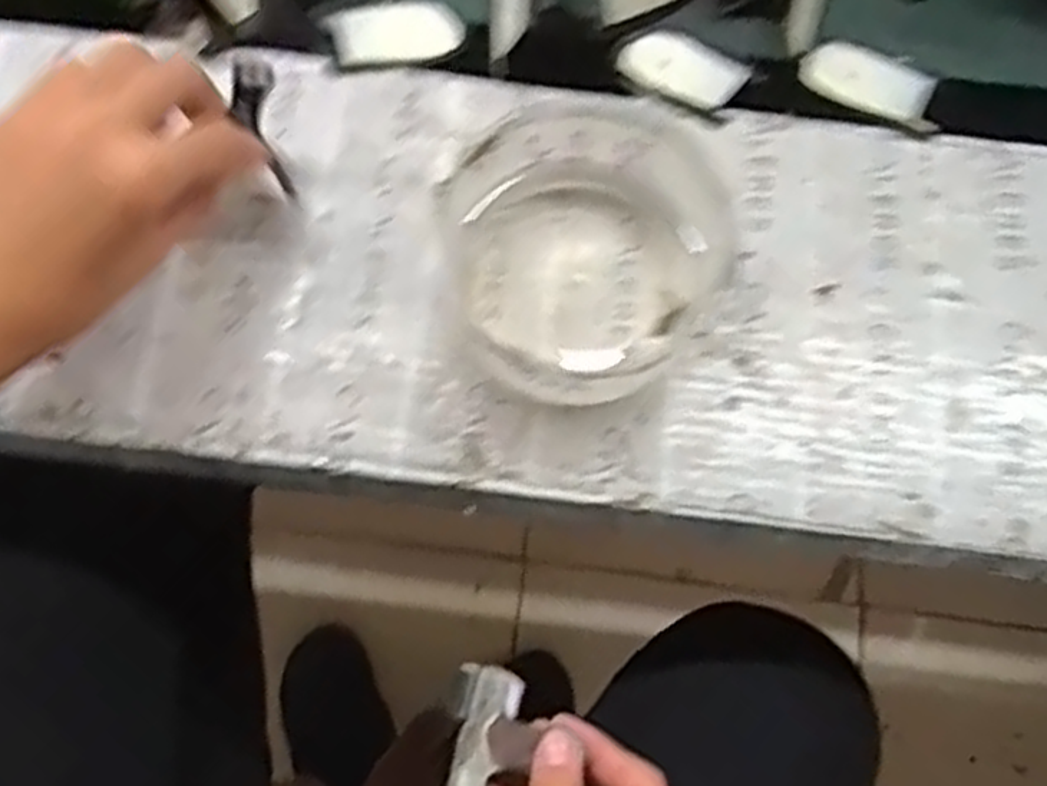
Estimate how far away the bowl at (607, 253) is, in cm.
44.4
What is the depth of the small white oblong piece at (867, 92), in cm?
52.0
